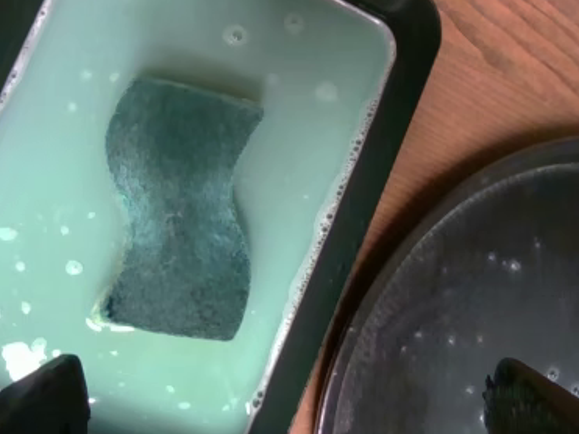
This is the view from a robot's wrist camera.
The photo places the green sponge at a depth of 22.7 centimetres.
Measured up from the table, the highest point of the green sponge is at 2.9 centimetres.
